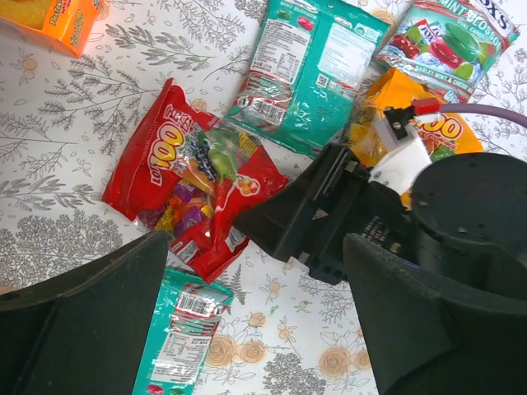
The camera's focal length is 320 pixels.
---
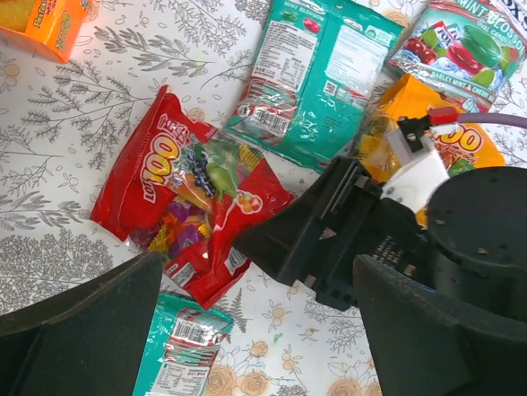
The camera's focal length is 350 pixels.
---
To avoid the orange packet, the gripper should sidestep left.
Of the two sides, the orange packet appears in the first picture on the right.
